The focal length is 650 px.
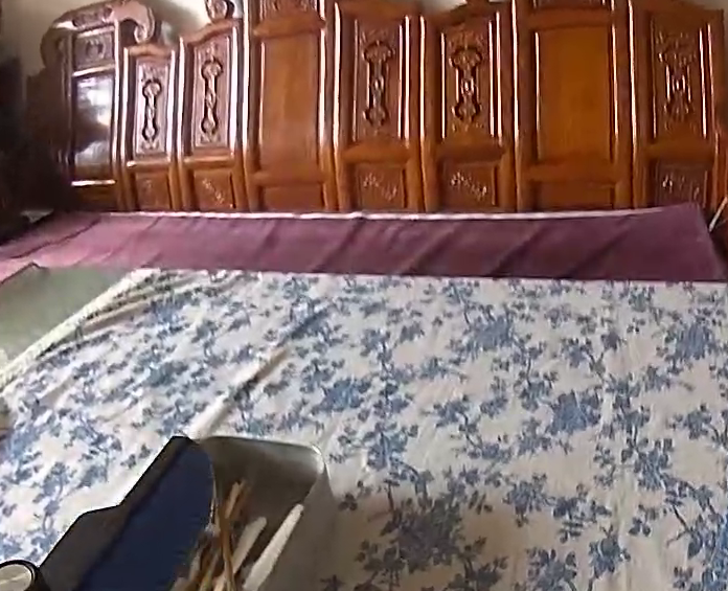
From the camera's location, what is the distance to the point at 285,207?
5.453 feet

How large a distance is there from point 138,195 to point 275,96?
0.538 m

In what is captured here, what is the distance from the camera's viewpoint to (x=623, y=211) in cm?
132.2

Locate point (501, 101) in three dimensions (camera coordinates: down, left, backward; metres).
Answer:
(-0.443, -0.307, -1.405)

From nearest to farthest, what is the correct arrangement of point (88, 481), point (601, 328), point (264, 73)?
point (88, 481) < point (601, 328) < point (264, 73)

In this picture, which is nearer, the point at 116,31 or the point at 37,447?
the point at 37,447

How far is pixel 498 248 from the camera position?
1.231 metres

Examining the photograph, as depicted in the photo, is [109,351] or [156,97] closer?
[109,351]

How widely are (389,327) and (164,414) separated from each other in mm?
284

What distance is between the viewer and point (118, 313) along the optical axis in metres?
0.912

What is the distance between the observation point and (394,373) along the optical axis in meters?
0.681

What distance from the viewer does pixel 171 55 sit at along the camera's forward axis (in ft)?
5.610

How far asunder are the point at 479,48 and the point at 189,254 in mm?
813

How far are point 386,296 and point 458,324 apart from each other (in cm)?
13.2

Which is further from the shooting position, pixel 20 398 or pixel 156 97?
pixel 156 97

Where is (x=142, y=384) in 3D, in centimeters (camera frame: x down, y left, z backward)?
(10.4, 26.2, -72.3)

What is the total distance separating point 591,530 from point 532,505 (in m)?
0.053

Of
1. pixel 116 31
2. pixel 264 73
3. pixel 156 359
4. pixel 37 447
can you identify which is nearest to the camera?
pixel 37 447

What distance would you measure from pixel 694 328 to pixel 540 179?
2.629ft

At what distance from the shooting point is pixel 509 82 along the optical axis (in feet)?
4.555

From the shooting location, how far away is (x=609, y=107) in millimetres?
1317

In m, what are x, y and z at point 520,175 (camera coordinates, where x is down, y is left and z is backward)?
(-0.275, -0.354, -1.424)

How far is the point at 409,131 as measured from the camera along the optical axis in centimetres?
149.8
